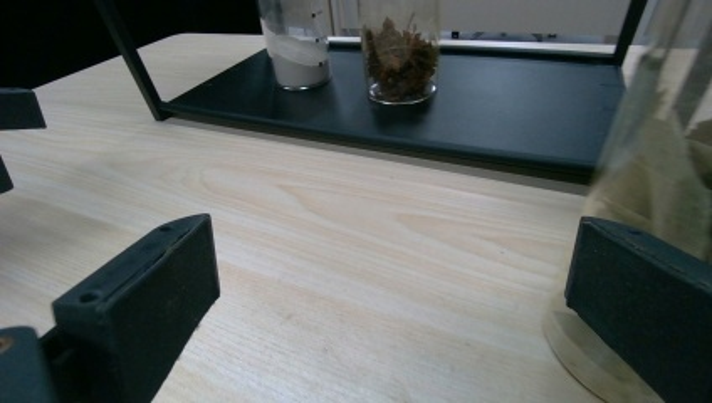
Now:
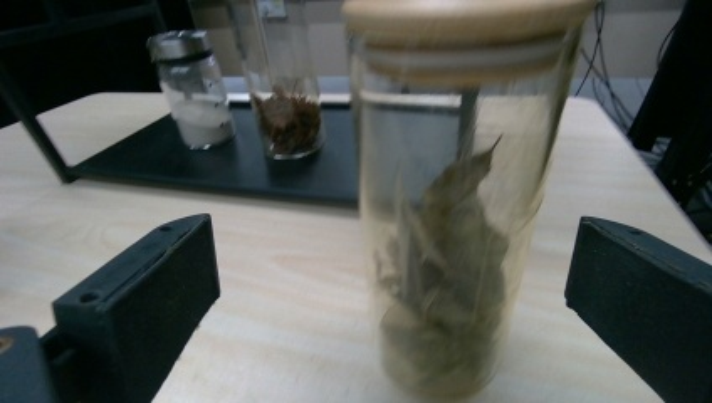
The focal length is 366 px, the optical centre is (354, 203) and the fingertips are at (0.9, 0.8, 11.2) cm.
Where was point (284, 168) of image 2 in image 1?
[393, 115]
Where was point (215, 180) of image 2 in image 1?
[316, 125]
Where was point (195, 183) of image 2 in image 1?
[296, 127]
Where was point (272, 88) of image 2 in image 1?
[384, 20]
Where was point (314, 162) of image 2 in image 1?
[429, 109]
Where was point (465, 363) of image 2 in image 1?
out of view
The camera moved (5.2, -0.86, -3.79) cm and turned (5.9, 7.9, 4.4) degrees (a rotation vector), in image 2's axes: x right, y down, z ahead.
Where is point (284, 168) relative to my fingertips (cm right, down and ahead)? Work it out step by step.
Match in image 1: (393, 115)
Lens distortion: small
Corrected for the turn = (393, 115) rotated by (-5.9, -7.9, -4.4) degrees = (337, 154)
Disparity in x = 337 - 284 = 53 px
Pixels from centre = 337 - 354 = -17 px
Depth = (focal length * move right - pixels from centre * move ahead) / disparity = (366 * 5.2 - (-17) * (-3.79)) / 53 = (1903.2 - 64.43) / 53 = 1838.77 / 53 = 34.7 cm
Right of the camera = (x - centre x) * depth / focal length = (284 - 354) * 34.7 / 366 = -6.6 cm
Down from the camera = (y - centre y) * depth / focal length = (168 - 203) * 34.7 / 366 = -3.3 cm
From the fingertips = (right, down, depth) - fingertips = (-6.6, -3.3, 34.7) - (0.9, 0.8, 11.2) = (-7.5, -4.1, 23.5) cm
Between the fingers? no
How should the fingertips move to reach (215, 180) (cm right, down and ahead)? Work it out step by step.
Match in image 1: (316, 125)
Lens distortion: small
Corrected for the turn = (316, 125) rotated by (-5.9, -7.9, -4.4) degrees = (260, 167)
Disparity in x = 260 - 215 = 45 px
Pixels from centre = 260 - 354 = -94 px
Depth = (focal length * move right - pixels from centre * move ahead) / disparity = (366 * 5.2 - (-94) * (-3.79)) / 45 = (1903.2 - 356.26) / 45 = 1546.94 / 45 = 34.4 cm
Right of the camera = (x - centre x) * depth / focal length = (215 - 354) * 34.4 / 366 = -13.1 cm
Down from the camera = (y - centre y) * depth / focal length = (180 - 203) * 34.4 / 366 = -2.2 cm
From the fingertips = (right, down, depth) - fingertips = (-13.1, -2.2, 34.4) - (0.9, 0.8, 11.2) = (-14.0, -3.0, 23.2) cm
Between the fingers? no
